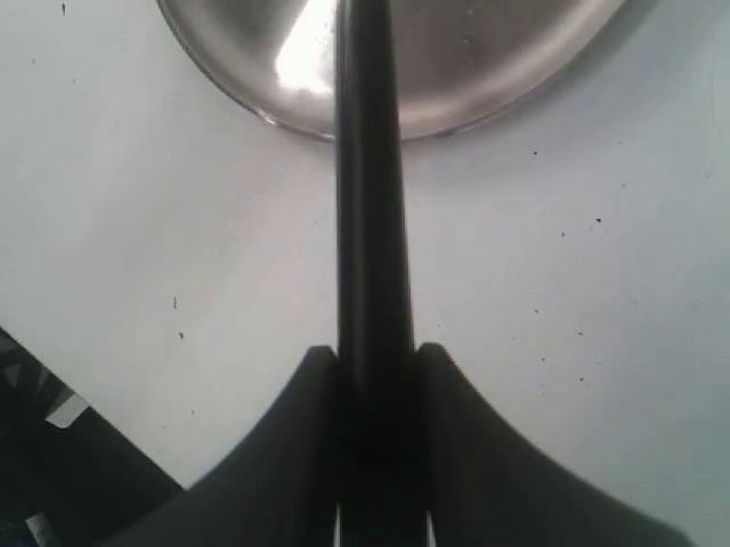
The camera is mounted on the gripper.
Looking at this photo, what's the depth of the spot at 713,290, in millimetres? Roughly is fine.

248 millimetres

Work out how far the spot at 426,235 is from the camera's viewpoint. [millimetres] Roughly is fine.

280 millimetres

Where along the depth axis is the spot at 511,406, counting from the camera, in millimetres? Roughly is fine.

275 millimetres

